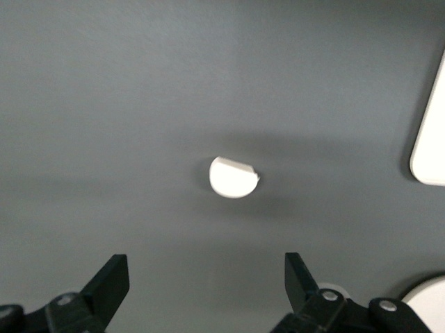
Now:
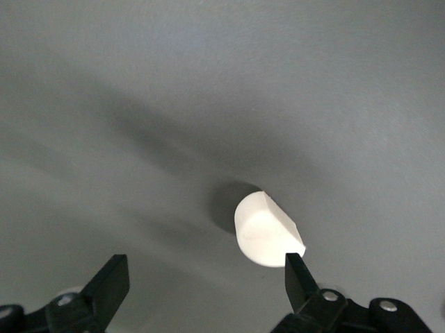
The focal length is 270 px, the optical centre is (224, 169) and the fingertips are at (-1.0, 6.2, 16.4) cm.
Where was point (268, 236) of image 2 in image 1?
[230, 177]
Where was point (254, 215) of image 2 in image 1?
[216, 166]
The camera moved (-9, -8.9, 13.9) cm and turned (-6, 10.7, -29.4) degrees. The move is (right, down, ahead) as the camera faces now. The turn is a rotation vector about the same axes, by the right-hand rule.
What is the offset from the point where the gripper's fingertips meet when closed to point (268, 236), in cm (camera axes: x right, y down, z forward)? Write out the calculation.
Match in image 1: (230, 177)
Lens distortion: small
Corrected for the turn = (230, 177) rotated by (6, -10.7, 29.4) degrees = (184, 139)
Shift in y = 139 − 236 = -97 px
Pixels from centre = 139 − 169 = -30 px
Depth = (focal length × move down − pixels from centre × move ahead) / shift = (270 × (-8.9) − (-30) × 13.9) / (-97) = (-2403 − (-417)) / (-97) = -1986 / (-97) = 20.5 cm
Right of the camera = (x − centre x) × depth / focal length = (268 − 224) × 20.5 / 270 = 3.3 cm
Down from the camera = (y − centre y) × depth / focal length = (236 − 169) × 20.5 / 270 = 5.1 cm
Offset = (right, down, depth) − fingertips = (3.3, 5.1, 20.5) − (-1.0, 6.2, 16.4) = (4.3, -1.1, 4.1) cm
Is that point where the fingertips would close? no
